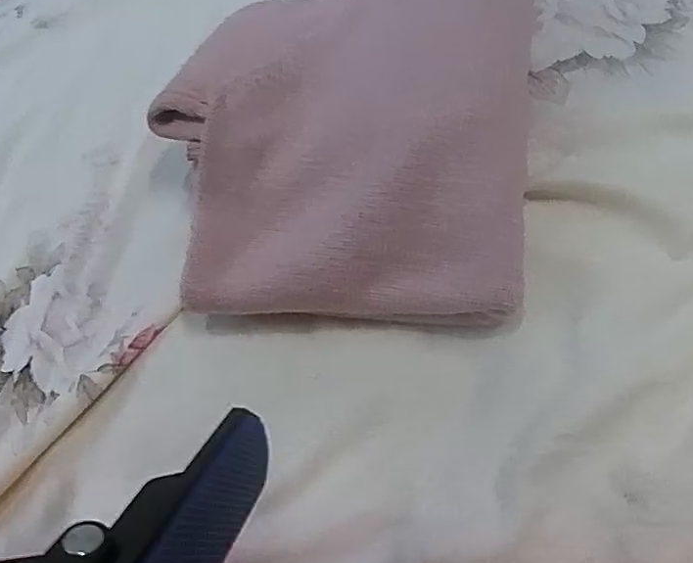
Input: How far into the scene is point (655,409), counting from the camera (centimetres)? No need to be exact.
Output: Estimated at 27 cm.
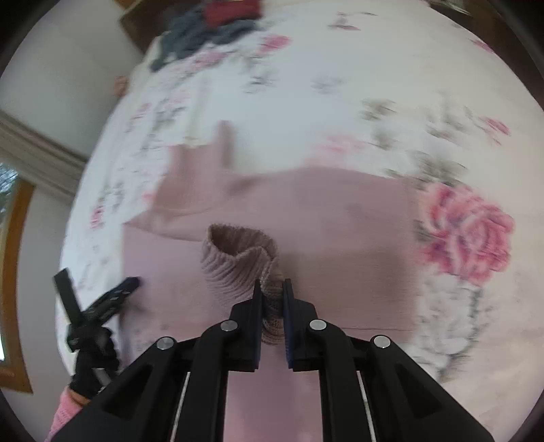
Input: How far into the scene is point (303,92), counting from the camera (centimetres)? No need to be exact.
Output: Estimated at 29 cm.
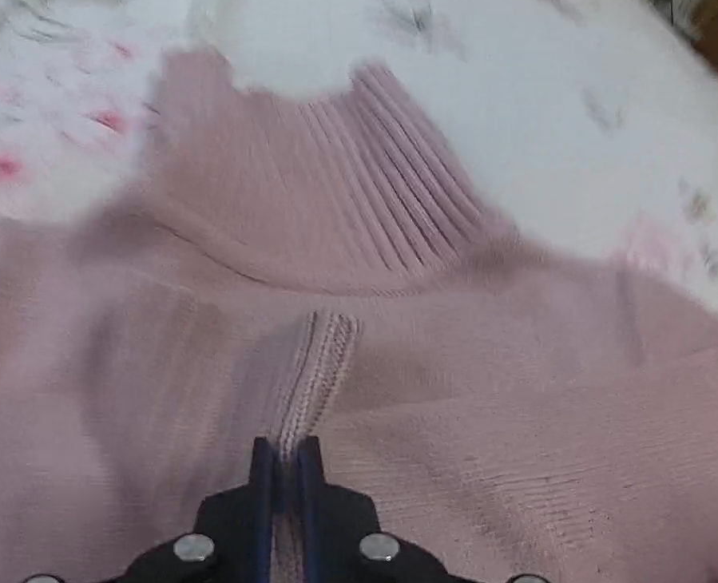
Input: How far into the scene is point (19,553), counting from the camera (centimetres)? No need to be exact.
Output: Estimated at 11 cm.
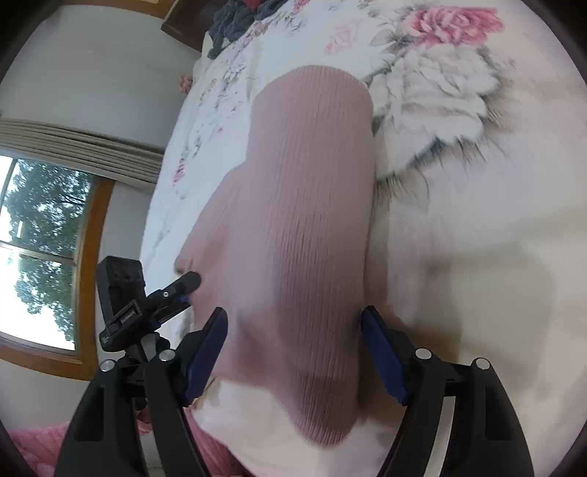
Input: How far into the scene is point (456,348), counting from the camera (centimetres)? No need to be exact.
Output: Estimated at 9 cm.
